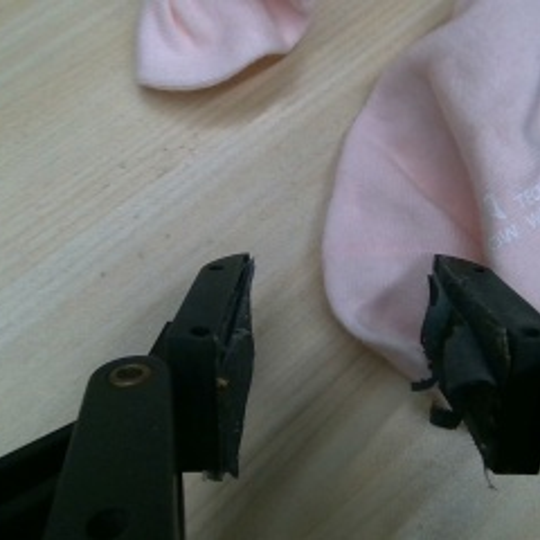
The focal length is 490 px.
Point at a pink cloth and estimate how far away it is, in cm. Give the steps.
Position in the image: (205, 39)
Edges: (138, 45), (293, 45)
Size in the image = 293 − 138 = 155 px
Real size ≈ 4.2 cm
Depth = focal length × real size ÷ size in the image = 490 × 4.2 ÷ 155 = 13.3 cm
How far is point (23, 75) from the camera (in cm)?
13.0
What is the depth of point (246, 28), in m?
0.130
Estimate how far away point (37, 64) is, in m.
0.132
